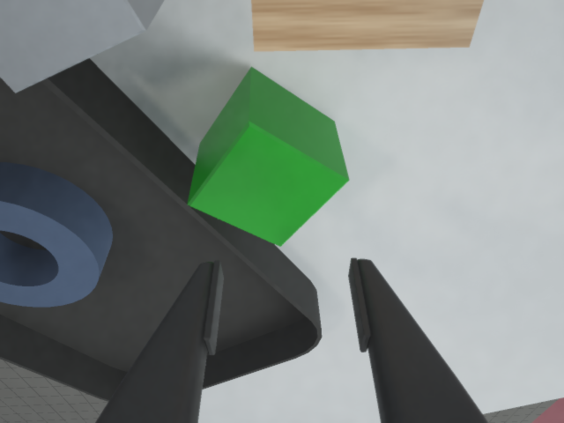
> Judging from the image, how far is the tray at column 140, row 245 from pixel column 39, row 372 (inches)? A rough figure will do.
4
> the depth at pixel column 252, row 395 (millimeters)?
288
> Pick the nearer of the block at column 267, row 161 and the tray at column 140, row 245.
block
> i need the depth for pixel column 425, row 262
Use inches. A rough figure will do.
8
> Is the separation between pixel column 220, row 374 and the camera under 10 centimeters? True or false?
false
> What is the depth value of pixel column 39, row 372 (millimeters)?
207
